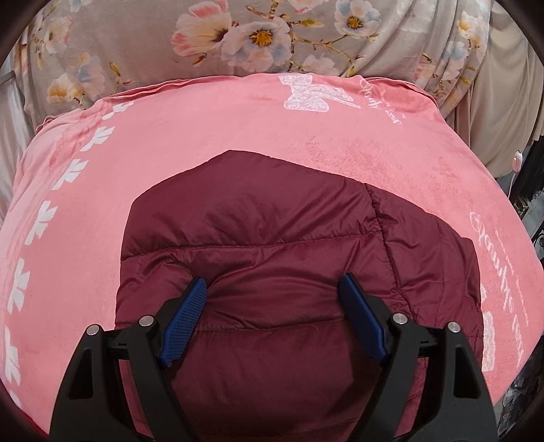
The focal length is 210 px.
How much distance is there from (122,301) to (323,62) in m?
0.767

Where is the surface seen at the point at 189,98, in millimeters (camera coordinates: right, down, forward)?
(-218, -325, 456)

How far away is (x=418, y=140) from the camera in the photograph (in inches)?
14.88

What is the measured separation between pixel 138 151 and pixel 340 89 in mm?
587

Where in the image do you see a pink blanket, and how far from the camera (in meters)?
(170, 143), 0.339 meters

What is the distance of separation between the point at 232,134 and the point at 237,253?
29.4 cm

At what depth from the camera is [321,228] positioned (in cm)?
12.3

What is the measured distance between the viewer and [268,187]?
4.98 inches

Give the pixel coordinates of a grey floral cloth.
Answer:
(258, 37)

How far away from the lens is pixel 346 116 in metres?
0.408

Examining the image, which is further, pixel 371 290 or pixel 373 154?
pixel 373 154

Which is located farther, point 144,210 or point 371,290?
point 144,210

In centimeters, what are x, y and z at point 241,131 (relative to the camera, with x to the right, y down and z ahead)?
(-5.5, -16.2, 35.2)

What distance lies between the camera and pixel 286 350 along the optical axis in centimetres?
8.9

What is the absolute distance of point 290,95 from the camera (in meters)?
0.471

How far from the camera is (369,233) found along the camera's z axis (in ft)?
0.408

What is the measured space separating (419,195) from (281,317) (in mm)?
286

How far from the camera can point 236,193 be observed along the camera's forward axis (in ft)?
0.399

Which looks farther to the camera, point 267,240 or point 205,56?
point 205,56

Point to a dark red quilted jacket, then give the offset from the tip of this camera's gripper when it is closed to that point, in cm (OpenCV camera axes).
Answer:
(272, 264), offset (0.1, -1.1, -1.9)
